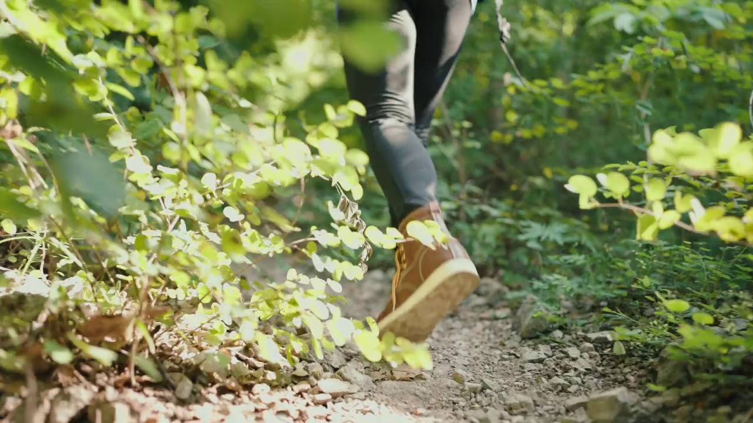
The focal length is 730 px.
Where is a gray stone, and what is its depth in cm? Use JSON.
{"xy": [610, 406], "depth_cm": 102.9}
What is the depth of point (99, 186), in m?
0.728
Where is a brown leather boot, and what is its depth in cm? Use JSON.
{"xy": [426, 282], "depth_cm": 120.2}
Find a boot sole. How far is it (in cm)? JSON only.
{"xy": [432, 301], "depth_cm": 121.0}
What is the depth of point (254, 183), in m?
1.079
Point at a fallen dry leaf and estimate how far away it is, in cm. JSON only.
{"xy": [107, 329], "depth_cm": 101.0}
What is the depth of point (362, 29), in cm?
59.8
